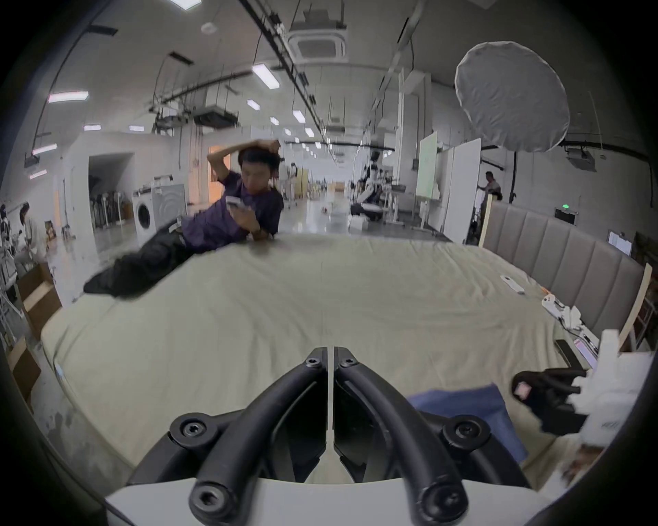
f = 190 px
Operator: The point at (442,252) is how far from the camera?
Robot: 69.5 cm.
Operator: In this picture, how far from the camera is the point at (493,297)?
Robot: 47.3 cm.
Operator: What depth does the camera see the point at (413,379) at?
Robot: 24.0 cm.
